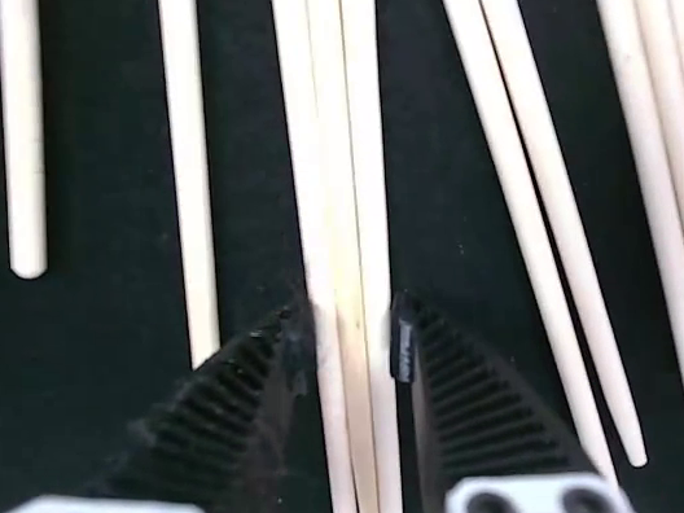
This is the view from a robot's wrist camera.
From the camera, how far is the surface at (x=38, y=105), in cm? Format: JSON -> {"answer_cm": 10.6}
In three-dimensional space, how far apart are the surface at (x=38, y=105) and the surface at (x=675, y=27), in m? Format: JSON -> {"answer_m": 0.117}
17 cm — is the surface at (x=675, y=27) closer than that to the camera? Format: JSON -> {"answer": true}
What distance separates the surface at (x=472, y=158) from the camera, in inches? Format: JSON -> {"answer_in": 4.5}
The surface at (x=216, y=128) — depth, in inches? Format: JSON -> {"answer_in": 4.3}
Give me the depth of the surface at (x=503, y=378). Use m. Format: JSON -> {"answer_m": 0.100}
